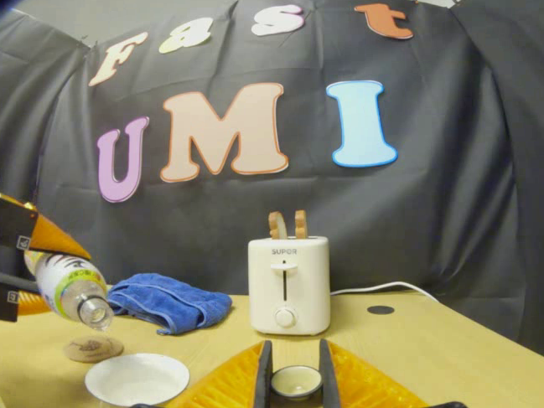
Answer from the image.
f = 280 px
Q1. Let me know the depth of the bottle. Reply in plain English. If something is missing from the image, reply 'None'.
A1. The camera sees the bottle at a depth of 7.3 inches.

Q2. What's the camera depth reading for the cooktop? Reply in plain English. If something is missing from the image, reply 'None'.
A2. None

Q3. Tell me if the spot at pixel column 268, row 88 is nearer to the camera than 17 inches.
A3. No

